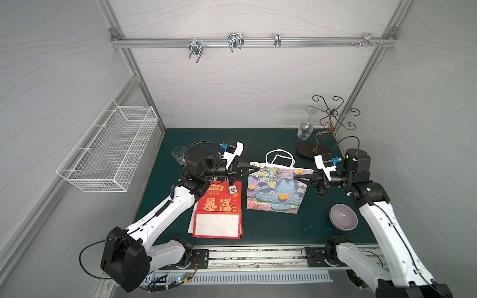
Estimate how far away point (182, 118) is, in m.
1.190
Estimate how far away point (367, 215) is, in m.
0.485
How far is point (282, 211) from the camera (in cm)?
74.7
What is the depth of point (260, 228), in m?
0.826
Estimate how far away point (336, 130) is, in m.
1.256
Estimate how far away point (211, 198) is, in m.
0.891
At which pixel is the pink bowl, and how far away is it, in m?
(342, 217), 0.846 m
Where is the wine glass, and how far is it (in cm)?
(305, 129), 96.6 cm
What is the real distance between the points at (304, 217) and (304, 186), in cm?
30.2
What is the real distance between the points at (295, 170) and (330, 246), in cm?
33.8
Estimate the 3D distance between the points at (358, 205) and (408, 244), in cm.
12.3
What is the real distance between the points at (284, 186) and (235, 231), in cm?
32.1
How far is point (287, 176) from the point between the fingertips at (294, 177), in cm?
2.2
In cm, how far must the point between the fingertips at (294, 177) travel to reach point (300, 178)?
2.3
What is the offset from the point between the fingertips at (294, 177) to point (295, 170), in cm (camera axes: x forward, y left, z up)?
-3.0, 0.5, 2.6
